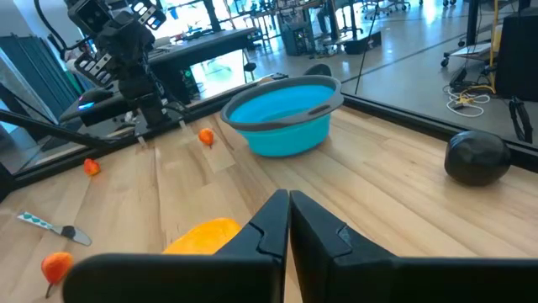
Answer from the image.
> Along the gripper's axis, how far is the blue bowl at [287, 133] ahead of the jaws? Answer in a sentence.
Moving straight along its axis, the tool tip reaches the level of the blue bowl at [287, 133] after 27.7 cm.
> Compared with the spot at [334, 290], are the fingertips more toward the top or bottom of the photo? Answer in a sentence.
The fingertips are closer to the top edge than the spot at [334, 290].
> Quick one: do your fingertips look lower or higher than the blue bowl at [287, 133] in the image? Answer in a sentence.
In the image, the fingertips appear lower than the blue bowl at [287, 133].
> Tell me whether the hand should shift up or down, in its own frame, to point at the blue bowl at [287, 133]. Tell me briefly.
Go down.
